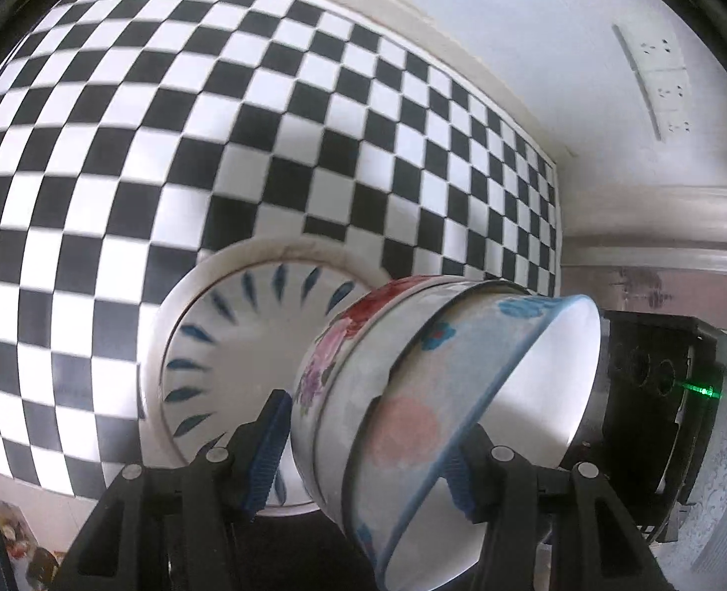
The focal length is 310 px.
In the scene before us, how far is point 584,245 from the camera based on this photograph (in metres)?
0.56

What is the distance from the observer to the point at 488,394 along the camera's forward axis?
6.2 cm

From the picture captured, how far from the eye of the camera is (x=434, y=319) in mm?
86

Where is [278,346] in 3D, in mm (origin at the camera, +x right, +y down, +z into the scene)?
(-57, 34, 197)

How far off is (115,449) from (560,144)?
0.75 meters

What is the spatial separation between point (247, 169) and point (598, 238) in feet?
2.30

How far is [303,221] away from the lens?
0.738 feet

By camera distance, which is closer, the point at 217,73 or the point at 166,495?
the point at 166,495

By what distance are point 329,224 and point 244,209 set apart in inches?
2.68

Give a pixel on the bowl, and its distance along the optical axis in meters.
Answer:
(571, 374), 0.126 meters

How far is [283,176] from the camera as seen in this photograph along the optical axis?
21.6 centimetres

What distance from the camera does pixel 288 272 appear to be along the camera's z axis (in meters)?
0.18

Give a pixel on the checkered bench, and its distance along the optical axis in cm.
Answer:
(306, 125), 22.3 cm

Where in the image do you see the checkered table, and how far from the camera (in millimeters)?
(157, 149), 163 millimeters

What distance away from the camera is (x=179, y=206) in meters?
0.18

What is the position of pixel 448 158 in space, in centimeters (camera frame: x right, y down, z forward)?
(9.5, -15.4, 30.9)

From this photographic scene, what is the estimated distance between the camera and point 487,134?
0.35m

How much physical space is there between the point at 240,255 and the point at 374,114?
195 mm

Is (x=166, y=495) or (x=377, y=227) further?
(x=377, y=227)

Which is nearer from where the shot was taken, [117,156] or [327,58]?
[117,156]
